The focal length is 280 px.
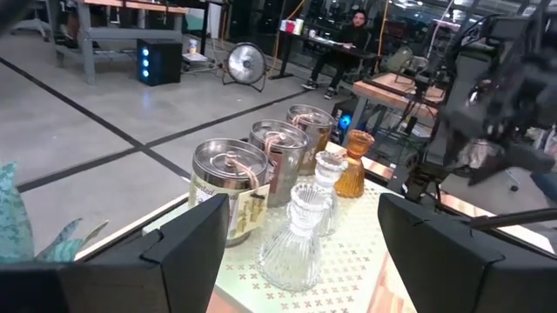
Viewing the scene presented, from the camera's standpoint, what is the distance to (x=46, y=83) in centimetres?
287.4

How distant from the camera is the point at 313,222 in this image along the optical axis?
243mm

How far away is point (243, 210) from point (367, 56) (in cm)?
377.1

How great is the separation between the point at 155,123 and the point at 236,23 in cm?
299.6

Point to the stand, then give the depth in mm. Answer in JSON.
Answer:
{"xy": [299, 252], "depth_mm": 257}

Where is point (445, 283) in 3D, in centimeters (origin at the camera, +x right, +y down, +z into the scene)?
(4.2, 3.2, 7.1)

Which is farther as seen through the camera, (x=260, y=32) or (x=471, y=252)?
(x=260, y=32)

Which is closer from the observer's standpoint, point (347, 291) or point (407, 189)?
point (347, 291)

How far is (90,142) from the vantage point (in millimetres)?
2161

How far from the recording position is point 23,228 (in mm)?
211

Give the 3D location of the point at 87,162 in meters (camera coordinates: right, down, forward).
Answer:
(-1.338, 0.019, 1.938)

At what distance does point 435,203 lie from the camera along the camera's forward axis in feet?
2.300

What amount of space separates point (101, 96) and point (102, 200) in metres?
1.699

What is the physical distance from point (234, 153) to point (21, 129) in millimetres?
2653

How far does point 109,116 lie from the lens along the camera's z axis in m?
2.575

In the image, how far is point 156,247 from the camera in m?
0.064

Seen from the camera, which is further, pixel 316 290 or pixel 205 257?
pixel 316 290

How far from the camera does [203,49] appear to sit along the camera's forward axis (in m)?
4.596
